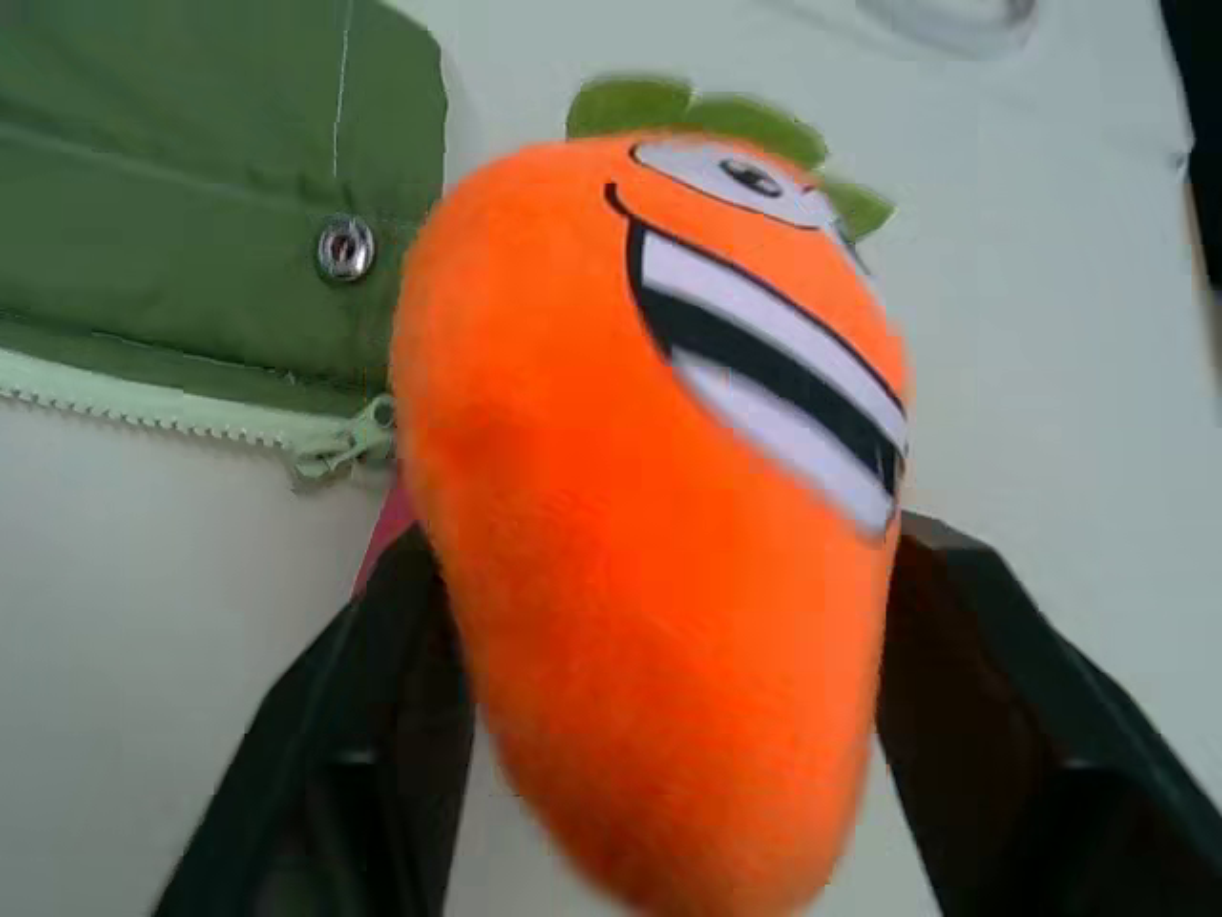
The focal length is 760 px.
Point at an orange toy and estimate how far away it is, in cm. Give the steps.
Pixel: (652, 362)
Opposite edges: (426, 525), (896, 525)
Size in pixels = 896 - 426 = 470 px
Actual size ≈ 4.4 cm
Depth = focal length × actual size / size in pixels = 760 × 4.4 / 470 = 7.1 cm
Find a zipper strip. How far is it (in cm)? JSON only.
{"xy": [319, 444], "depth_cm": 15.3}
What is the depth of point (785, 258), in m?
0.08
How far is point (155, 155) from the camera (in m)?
0.16
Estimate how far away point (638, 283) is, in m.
0.07
